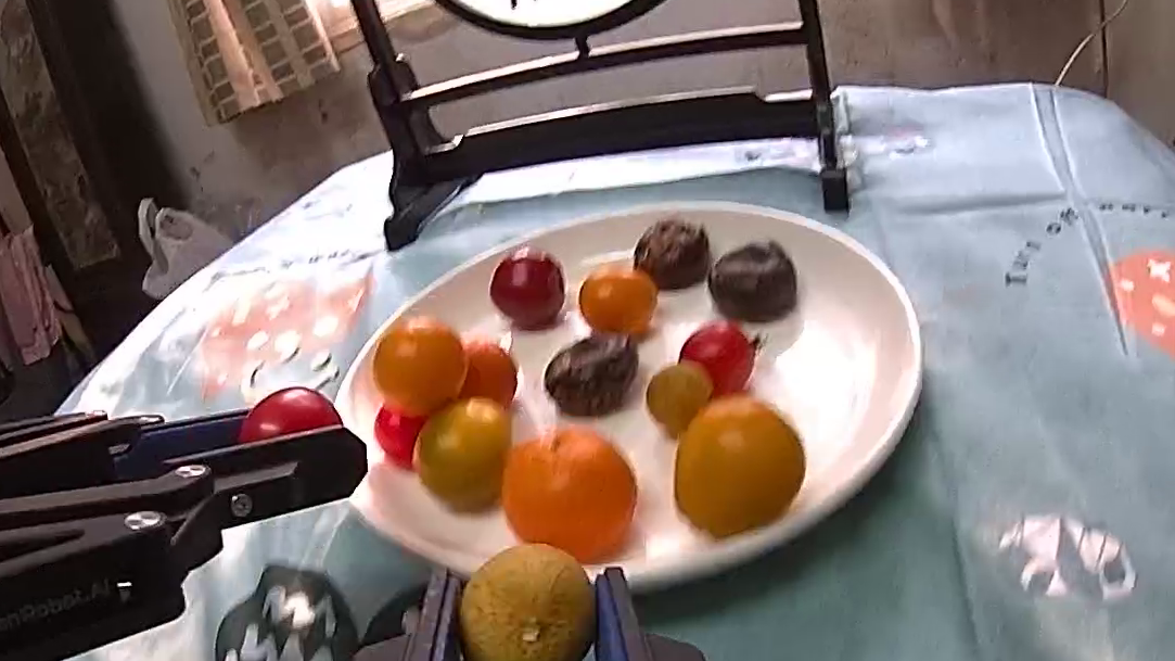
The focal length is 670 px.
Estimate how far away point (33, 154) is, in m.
1.355
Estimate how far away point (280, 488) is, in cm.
14.3
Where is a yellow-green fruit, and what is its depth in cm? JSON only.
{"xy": [525, 615], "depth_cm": 10.7}
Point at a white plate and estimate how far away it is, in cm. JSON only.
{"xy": [839, 366], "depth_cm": 26.2}
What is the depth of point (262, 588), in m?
0.267
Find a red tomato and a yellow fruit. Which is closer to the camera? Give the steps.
Red tomato: at (717, 346), depth ≈ 25.8 cm
Yellow fruit: at (742, 459), depth ≈ 17.3 cm
Comparison: 17.3 < 25.8
Closer to the camera: yellow fruit
